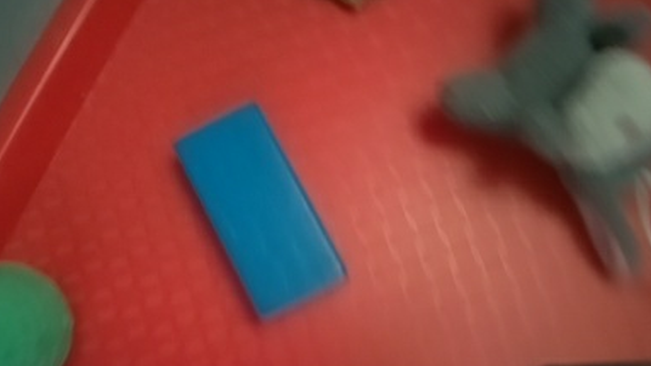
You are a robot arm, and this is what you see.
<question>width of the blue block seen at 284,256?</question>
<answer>0.029 m</answer>
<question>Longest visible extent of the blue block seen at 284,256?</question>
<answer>0.062 m</answer>
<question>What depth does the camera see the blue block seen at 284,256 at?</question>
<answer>0.171 m</answer>
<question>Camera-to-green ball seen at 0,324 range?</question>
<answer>0.149 m</answer>
